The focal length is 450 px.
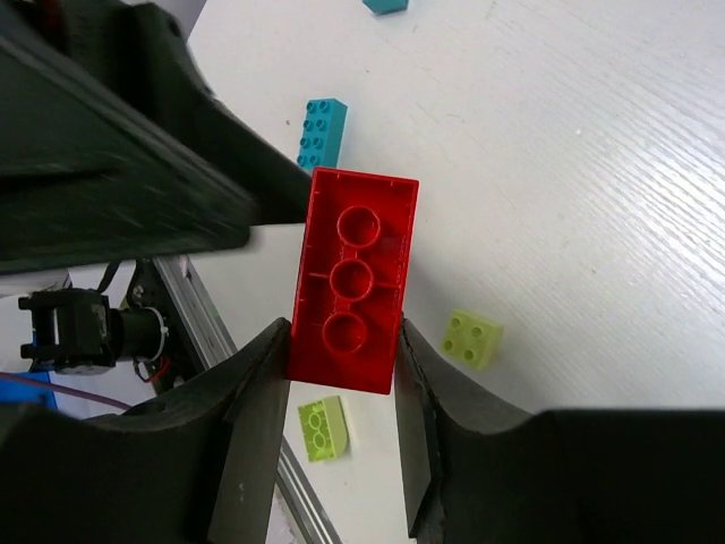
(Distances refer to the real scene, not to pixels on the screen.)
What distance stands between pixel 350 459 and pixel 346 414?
3.7 cm

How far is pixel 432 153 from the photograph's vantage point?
345 mm

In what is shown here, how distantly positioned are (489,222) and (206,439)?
11.04 inches

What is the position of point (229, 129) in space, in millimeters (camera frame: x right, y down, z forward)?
(-57, -64, 190)

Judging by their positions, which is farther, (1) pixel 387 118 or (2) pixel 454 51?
(1) pixel 387 118

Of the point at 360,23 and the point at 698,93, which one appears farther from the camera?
the point at 360,23

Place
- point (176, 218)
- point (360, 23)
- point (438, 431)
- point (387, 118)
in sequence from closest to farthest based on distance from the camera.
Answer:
point (438, 431) < point (176, 218) < point (387, 118) < point (360, 23)

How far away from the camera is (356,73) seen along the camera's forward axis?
0.40 meters

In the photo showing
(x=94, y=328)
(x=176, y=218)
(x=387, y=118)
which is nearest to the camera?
(x=176, y=218)

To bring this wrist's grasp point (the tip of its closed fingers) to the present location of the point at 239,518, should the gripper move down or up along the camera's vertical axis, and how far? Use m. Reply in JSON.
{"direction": "down", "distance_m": 0.028}

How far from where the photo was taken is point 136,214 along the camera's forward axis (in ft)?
0.35

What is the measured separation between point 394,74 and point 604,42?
6.27 inches

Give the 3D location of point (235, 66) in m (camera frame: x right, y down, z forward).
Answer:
(-0.148, -0.246, 0.510)

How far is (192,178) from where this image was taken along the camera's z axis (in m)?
0.10

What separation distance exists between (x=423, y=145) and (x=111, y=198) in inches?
11.02

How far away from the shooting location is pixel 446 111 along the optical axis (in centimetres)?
33.9

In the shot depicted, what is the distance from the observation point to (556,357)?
0.28 meters

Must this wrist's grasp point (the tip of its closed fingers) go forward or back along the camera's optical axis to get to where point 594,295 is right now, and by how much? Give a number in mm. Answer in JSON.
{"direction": "forward", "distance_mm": 120}

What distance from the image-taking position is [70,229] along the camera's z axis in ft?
0.36

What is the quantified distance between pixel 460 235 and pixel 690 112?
0.494 ft

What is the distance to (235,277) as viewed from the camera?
480 millimetres

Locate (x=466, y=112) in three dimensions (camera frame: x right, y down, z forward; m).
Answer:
(0.077, -0.124, 0.329)

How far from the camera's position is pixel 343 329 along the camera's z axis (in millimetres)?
132

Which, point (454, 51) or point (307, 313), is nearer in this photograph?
point (307, 313)

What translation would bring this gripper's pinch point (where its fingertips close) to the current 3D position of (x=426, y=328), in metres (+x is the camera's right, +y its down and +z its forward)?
(0.054, 0.021, 0.187)

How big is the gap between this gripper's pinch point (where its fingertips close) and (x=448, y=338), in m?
0.17

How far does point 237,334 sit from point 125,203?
1.244ft
